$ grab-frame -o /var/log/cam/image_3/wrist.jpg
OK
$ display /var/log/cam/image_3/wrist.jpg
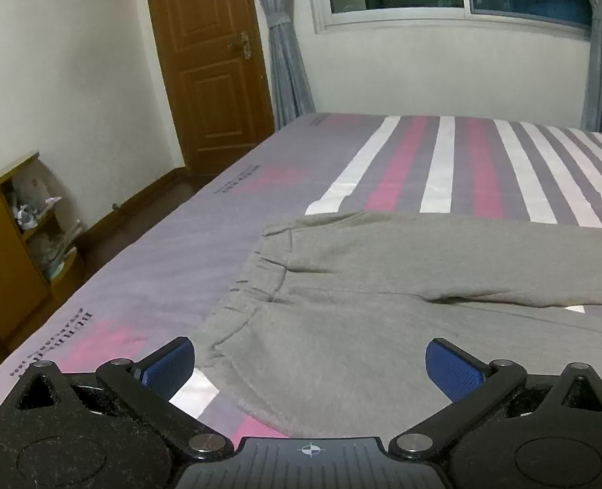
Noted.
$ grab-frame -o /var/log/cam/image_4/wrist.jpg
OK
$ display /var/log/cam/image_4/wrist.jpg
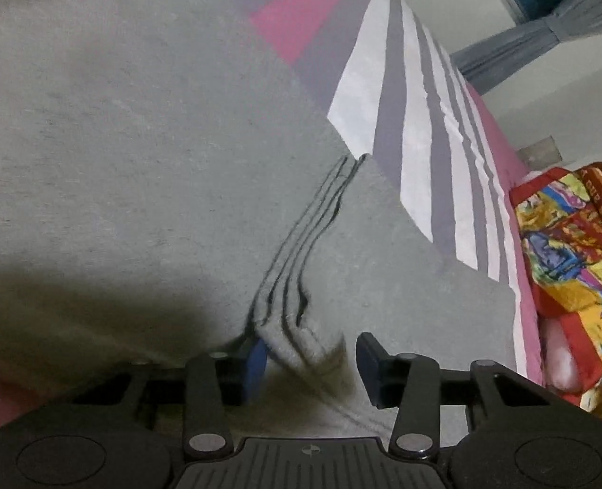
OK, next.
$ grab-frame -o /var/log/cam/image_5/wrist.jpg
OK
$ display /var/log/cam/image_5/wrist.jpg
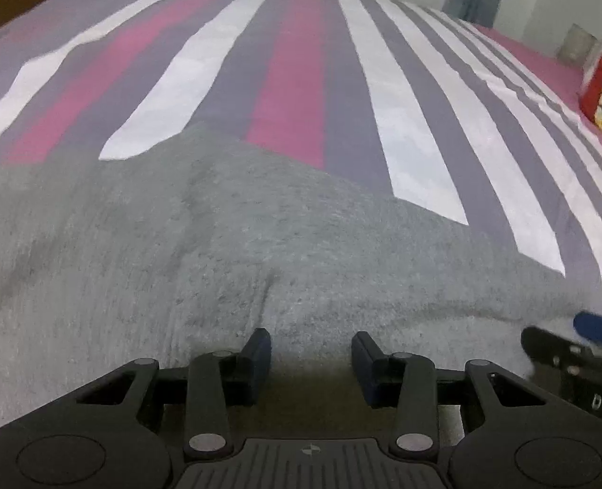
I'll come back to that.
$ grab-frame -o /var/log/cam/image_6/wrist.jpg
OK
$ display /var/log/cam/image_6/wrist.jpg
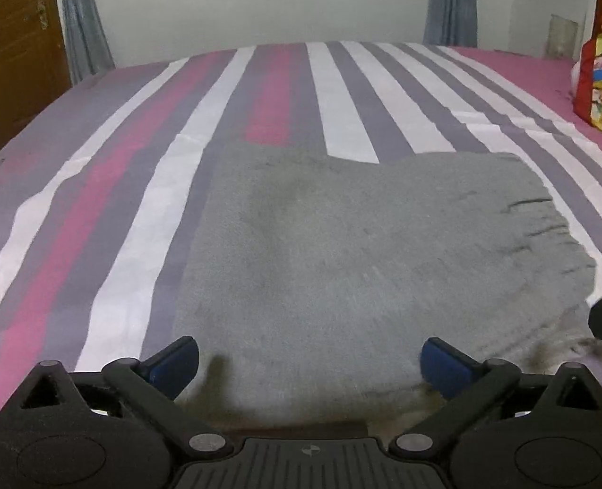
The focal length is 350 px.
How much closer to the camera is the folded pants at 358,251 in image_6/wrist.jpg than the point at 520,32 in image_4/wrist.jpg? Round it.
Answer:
1.1 m
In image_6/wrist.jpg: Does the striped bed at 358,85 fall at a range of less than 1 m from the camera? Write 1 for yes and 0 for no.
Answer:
1
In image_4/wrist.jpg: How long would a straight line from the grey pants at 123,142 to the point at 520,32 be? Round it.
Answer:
Approx. 2.0 m
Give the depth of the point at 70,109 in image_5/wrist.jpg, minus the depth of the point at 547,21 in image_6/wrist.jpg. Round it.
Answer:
-0.9 m
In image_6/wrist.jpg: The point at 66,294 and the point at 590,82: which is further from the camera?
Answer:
The point at 590,82
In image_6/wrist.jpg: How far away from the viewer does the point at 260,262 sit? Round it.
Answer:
Approx. 0.2 m
